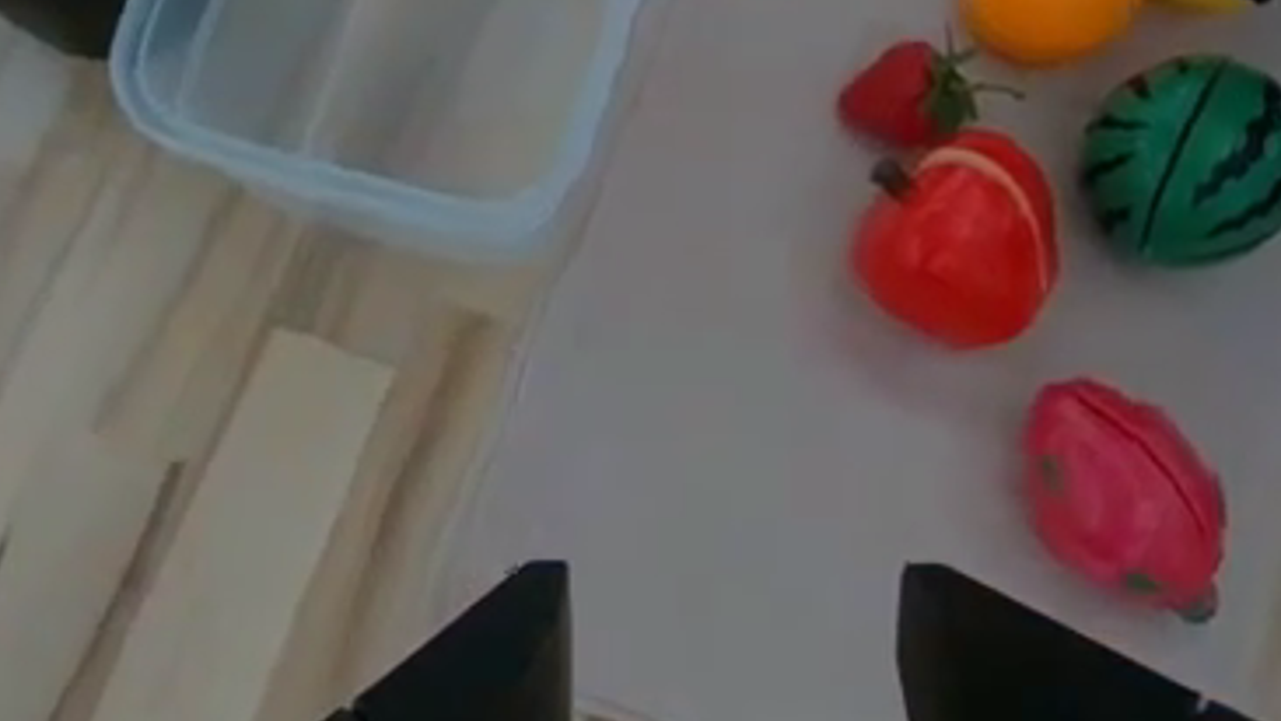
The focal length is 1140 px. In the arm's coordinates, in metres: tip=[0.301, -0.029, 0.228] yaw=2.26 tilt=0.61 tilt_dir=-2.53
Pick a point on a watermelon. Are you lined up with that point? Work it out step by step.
Watermelon: at (1195, 145)
Spot straight below the gripper: (635, 695)
Offset right in the image ≈ 0.154 m
Offset up in the image ≈ 0.146 m
Image right, in the arm's axes = (cos(yaw), sin(yaw)) = (cos(2.26), sin(2.26)) = (-0.636, 0.772)
Image up, in the arm's axes = (-sin(yaw), cos(yaw)) = (-0.772, -0.636)
Move = offset right × image right + offset up × image up = 0.154 × (-0.636, 0.772) + 0.146 × (-0.772, -0.636) = (-0.211, 0.026) m
Target = tip + move = (0.301, -0.029) + (-0.211, 0.026) = (0.090, -0.003) m
Length of the move = √((-0.211)² + 0.026²) = 0.213 m
Lined up (within 0.02 m)? 0.213 ≥ 0.02, so no
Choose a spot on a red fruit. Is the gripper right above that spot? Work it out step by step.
Red fruit: at (1125, 488)
Spot straight below the gripper: (635, 695)
Offset right in the image ≈ 0.135 m
Offset up in the image ≈ 0.053 m
Image right, in the arm's axes = (cos(yaw), sin(yaw)) = (cos(2.26), sin(2.26)) = (-0.636, 0.772)
Image up, in the arm's axes = (-sin(yaw), cos(yaw)) = (-0.772, -0.636)
Move = offset right × image right + offset up × image up = 0.135 × (-0.636, 0.772) + 0.053 × (-0.772, -0.636) = (-0.127, 0.071) m
Target = tip + move = (0.301, -0.029) + (-0.127, 0.071) = (0.174, 0.042) m
Length of the move = √((-0.127)² + 0.071²) = 0.145 m
Lined up (within 0.02 m)? 0.145 ≥ 0.02, so no
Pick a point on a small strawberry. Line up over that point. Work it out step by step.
Small strawberry: at (915, 99)
Spot straight below the gripper: (635, 695)
Offset right in the image ≈ 0.085 m
Offset up in the image ≈ 0.177 m
Image right, in the arm's axes = (cos(yaw), sin(yaw)) = (cos(2.26), sin(2.26)) = (-0.636, 0.772)
Image up, in the arm's axes = (-sin(yaw), cos(yaw)) = (-0.772, -0.636)
Move = offset right × image right + offset up × image up = 0.085 × (-0.636, 0.772) + 0.177 × (-0.772, -0.636) = (-0.191, -0.047) m
Target = tip + move = (0.301, -0.029) + (-0.191, -0.047) = (0.110, -0.076) m
Length of the move = √((-0.191)² + (-0.047)²) = 0.197 m
Lined up before moving (within 0.02 m)? 0.197 ≥ 0.02, so no
